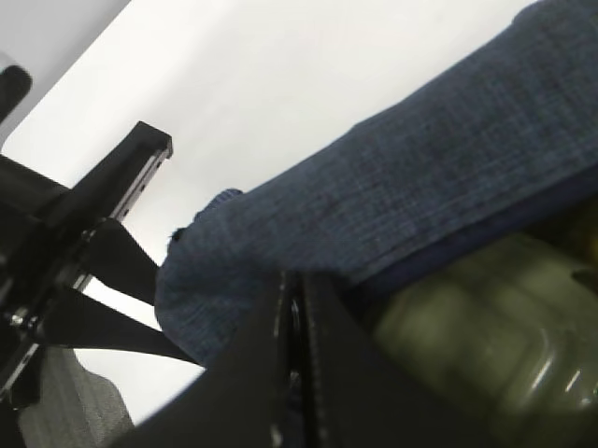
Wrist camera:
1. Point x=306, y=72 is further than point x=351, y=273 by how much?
13.2 inches more distance.
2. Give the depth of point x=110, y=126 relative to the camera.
Around 22.3 inches.
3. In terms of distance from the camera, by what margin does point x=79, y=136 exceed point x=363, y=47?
6.4 inches.
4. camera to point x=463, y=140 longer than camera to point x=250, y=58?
nope
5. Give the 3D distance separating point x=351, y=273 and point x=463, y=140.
Approximately 1.6 inches.
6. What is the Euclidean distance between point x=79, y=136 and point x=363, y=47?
My estimate is 15.0 inches.
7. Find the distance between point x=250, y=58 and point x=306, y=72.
I get 3.2 inches.
